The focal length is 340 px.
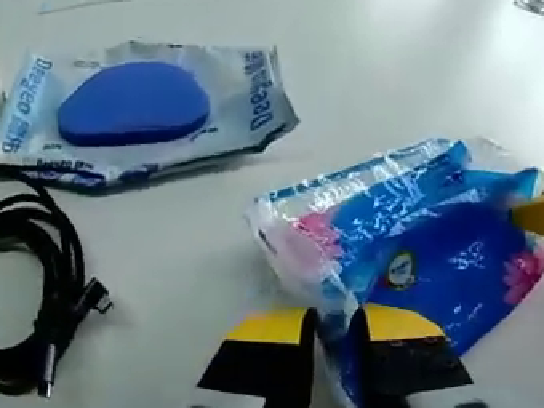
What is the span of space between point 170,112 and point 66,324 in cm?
14.2

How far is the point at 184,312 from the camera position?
15.3cm

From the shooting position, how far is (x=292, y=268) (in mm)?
136

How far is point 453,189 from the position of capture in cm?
15.2

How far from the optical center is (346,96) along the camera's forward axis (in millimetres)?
252

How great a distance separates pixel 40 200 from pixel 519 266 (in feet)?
0.878

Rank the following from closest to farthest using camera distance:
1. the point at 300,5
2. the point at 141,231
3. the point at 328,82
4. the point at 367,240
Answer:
1. the point at 367,240
2. the point at 141,231
3. the point at 328,82
4. the point at 300,5

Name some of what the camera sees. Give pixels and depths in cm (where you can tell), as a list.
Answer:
- coiled black cable [10, 284]
- wide white table [452, 8]: 42.3 cm

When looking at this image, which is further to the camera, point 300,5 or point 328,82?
point 300,5

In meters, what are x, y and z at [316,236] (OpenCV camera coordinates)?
(0.018, 0.014, 0.142)

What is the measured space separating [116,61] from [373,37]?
25.7 cm

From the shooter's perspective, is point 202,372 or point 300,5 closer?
point 202,372

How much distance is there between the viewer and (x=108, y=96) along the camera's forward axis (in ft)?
0.686

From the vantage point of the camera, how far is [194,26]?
0.963 ft

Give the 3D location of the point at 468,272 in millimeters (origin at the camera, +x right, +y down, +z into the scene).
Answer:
(92, 36, 141)

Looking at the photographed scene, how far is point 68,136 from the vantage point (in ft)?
0.632

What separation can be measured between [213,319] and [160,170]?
89 mm

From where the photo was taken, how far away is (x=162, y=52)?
24.1 centimetres
